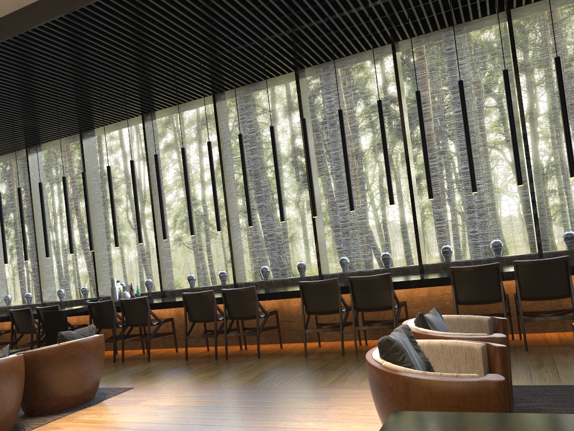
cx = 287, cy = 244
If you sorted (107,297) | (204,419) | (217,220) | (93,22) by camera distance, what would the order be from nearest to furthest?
(204,419), (93,22), (217,220), (107,297)

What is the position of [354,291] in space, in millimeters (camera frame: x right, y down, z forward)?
(720, 496, 5291)

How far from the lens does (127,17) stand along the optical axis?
17.9 ft

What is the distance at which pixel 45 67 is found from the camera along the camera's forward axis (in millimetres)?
6513

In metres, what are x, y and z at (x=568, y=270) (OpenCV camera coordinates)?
(2.54, 0.23, 4.48)

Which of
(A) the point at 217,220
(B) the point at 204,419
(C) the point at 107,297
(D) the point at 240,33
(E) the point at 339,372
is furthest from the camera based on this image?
(C) the point at 107,297

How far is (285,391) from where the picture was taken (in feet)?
13.5

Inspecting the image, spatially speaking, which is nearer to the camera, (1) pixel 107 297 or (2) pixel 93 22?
(2) pixel 93 22

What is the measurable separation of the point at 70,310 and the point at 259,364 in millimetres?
2973

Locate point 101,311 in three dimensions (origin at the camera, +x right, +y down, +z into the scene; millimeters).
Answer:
(-2516, 896, 6719)

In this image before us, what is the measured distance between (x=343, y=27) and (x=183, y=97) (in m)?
3.05

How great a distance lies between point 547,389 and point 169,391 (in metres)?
3.13

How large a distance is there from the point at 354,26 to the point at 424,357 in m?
5.27

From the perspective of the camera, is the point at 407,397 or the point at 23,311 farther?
the point at 23,311

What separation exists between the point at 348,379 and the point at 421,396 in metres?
2.43

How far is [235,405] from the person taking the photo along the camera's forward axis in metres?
3.87

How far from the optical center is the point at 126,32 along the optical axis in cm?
586

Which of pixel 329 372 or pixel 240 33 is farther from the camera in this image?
pixel 240 33

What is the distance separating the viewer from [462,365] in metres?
2.48

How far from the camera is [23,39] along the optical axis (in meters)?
5.66

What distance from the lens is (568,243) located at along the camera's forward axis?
622cm

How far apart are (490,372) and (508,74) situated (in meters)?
4.02

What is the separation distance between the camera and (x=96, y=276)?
369 inches
